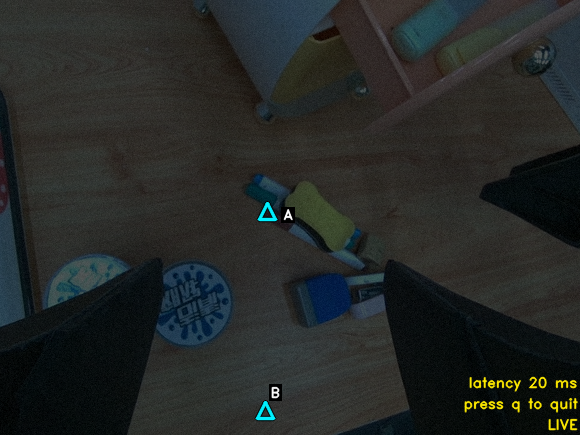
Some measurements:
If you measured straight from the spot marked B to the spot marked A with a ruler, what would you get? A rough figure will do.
~7 in
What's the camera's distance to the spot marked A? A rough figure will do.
~15 in
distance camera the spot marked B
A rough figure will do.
~14 in
